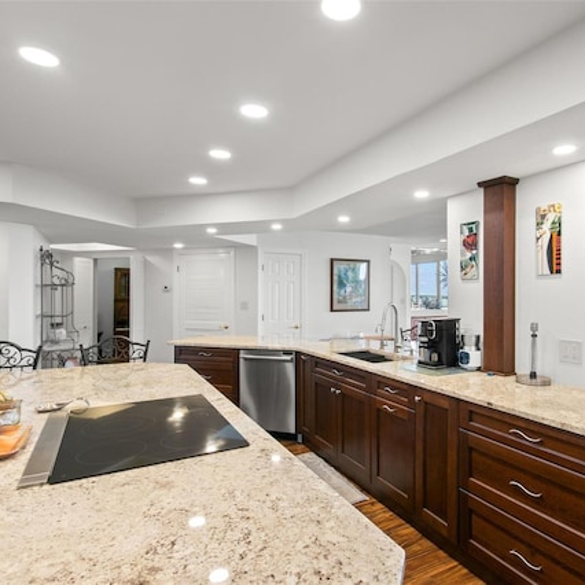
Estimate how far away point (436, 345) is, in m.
2.81
